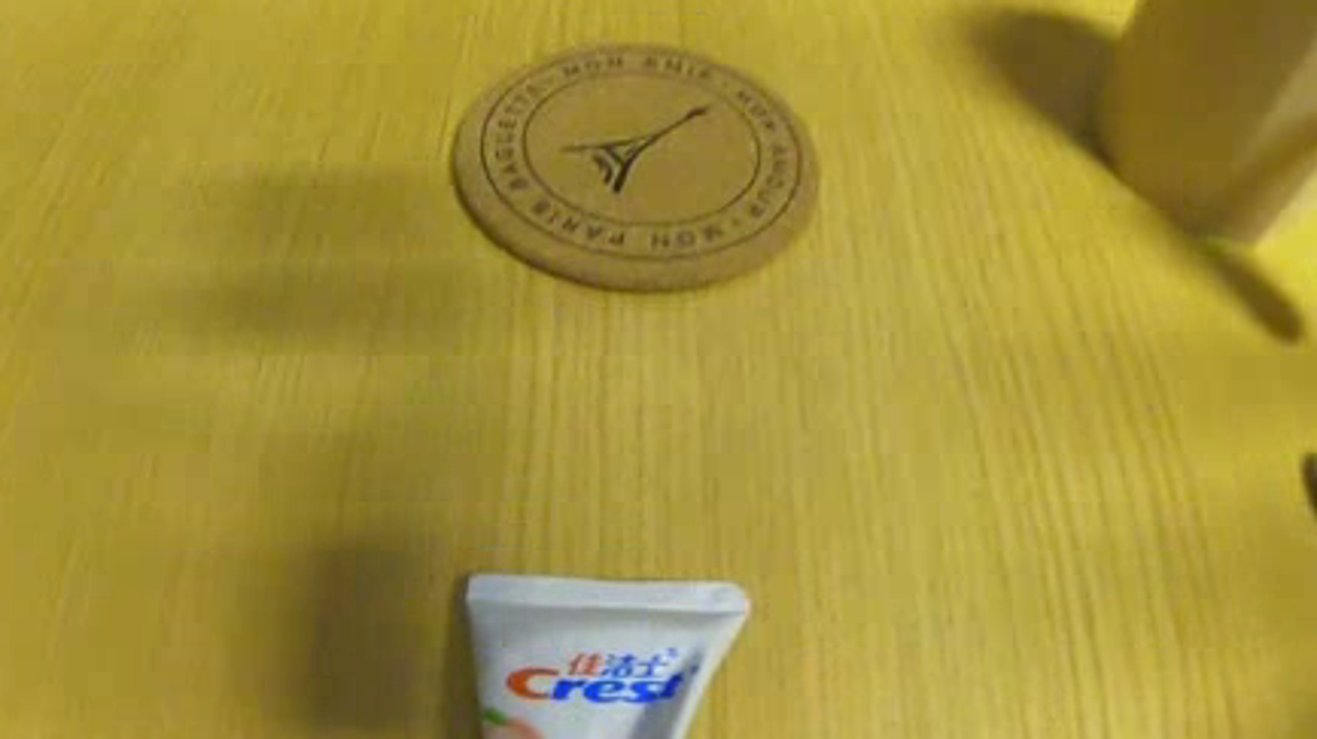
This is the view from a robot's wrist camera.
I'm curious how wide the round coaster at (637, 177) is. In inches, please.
3.5 in.
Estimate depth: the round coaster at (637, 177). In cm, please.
22.7 cm.
